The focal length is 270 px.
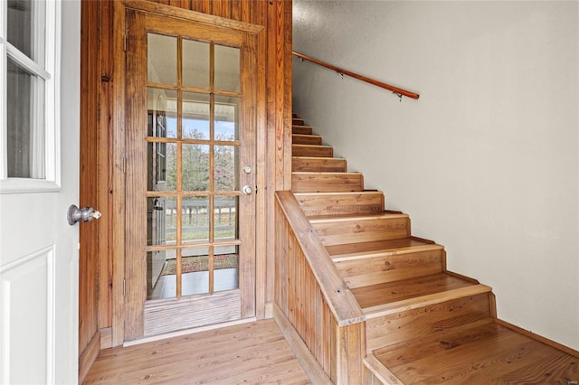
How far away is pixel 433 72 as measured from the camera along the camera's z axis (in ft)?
6.67

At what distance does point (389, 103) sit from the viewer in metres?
2.43

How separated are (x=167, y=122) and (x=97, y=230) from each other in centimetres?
77

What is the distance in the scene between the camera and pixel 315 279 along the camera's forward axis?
141 centimetres

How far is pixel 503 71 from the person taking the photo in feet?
5.26

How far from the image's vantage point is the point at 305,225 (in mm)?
1674

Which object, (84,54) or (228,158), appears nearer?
(84,54)

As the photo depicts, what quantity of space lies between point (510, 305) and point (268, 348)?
56.6 inches

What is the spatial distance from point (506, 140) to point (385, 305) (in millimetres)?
1190

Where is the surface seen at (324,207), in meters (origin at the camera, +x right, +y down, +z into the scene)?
(0.28, 0.12, 2.21)

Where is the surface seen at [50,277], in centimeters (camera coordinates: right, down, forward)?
(-66, 23, 76)

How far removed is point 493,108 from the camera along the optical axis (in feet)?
5.43

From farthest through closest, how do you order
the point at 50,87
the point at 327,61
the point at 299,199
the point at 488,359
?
the point at 327,61, the point at 299,199, the point at 488,359, the point at 50,87

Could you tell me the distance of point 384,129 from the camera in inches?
98.3

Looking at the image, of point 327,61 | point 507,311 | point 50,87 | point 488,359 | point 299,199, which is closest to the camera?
point 50,87

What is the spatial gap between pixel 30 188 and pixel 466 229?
216cm

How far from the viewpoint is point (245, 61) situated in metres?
1.93

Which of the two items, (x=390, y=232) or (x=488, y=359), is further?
(x=390, y=232)

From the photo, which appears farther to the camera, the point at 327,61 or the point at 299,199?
the point at 327,61

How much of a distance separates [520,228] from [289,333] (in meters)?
1.48

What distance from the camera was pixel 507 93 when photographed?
158cm

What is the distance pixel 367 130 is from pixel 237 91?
4.51ft

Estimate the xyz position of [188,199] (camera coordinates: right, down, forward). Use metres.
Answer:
(-0.67, 0.05, 1.82)
